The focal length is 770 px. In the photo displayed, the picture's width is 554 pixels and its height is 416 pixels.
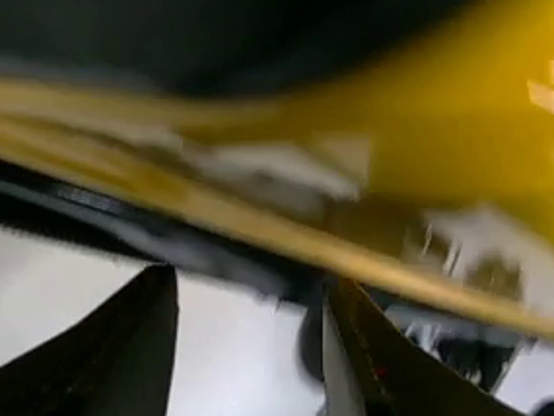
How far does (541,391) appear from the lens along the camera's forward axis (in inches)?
25.92

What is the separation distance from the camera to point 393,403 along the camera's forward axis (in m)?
0.08

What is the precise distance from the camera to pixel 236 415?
0.36 metres

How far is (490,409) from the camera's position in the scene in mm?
80

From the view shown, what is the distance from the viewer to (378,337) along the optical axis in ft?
0.34

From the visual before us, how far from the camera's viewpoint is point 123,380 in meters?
0.10

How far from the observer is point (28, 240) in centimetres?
26.3

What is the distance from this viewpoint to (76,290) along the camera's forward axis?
0.931ft

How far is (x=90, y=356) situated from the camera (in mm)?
97
